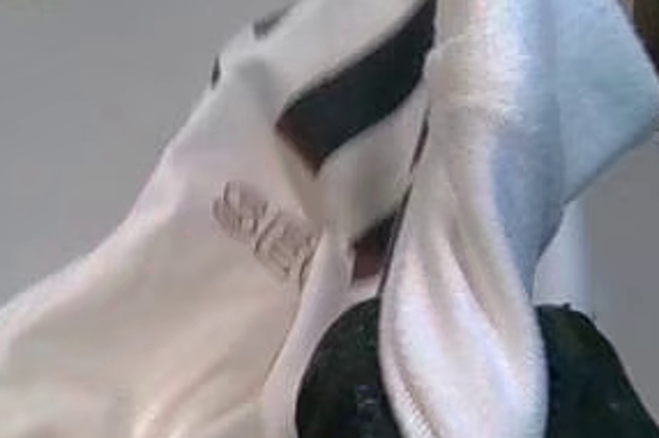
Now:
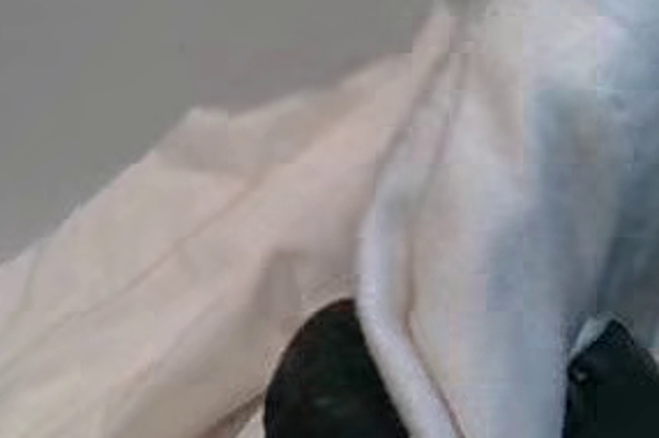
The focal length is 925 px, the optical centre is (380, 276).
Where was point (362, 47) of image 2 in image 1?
hidden
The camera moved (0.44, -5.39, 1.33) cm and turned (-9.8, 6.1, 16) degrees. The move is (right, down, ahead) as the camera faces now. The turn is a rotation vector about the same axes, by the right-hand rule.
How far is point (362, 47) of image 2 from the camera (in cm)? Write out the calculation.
Match in image 1: hidden, so can't triangulate
Depth: about 37.3 cm
